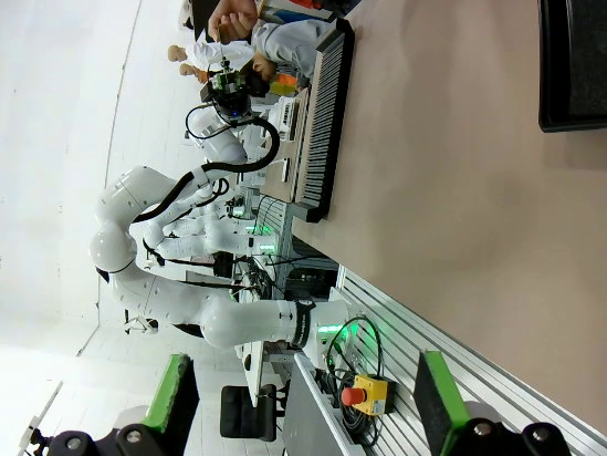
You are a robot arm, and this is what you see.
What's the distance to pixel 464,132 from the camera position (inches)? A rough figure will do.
The depth is 17in.

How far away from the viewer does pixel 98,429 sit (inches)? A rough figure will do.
114in, roughly.

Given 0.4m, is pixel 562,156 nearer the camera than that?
yes

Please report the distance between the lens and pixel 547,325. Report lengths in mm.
That's 281mm.

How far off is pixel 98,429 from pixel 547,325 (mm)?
My estimate is 3728mm.

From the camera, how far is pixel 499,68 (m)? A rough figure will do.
Somewhere near 0.37m.

